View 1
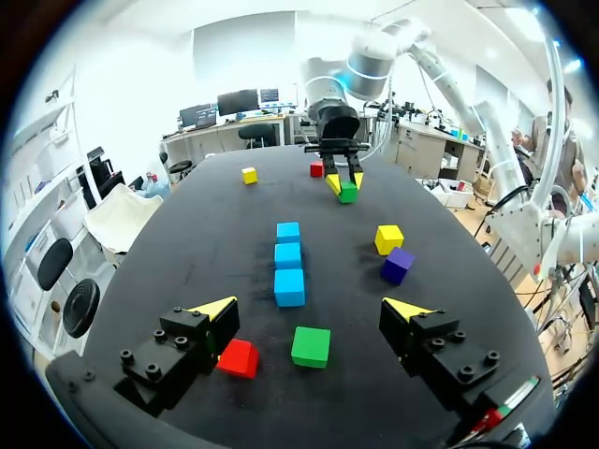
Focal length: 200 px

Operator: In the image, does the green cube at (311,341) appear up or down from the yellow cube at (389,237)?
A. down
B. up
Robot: A
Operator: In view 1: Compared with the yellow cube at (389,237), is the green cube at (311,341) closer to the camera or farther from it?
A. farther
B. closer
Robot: B
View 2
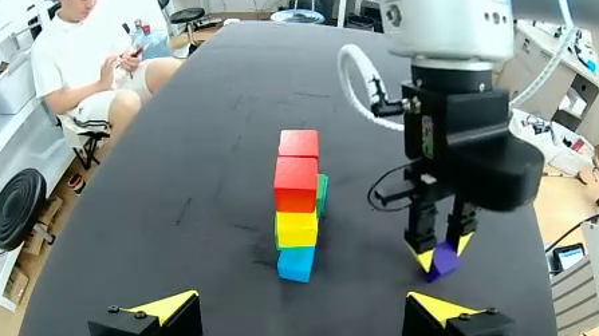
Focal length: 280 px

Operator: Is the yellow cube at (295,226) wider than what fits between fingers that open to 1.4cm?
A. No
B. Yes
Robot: B
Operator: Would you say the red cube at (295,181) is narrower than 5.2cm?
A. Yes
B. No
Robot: A
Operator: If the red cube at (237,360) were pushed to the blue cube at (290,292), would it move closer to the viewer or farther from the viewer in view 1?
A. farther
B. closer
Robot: A
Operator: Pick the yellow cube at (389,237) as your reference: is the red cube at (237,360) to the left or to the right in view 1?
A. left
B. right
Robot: A
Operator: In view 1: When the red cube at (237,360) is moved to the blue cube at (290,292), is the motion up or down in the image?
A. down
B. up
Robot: B
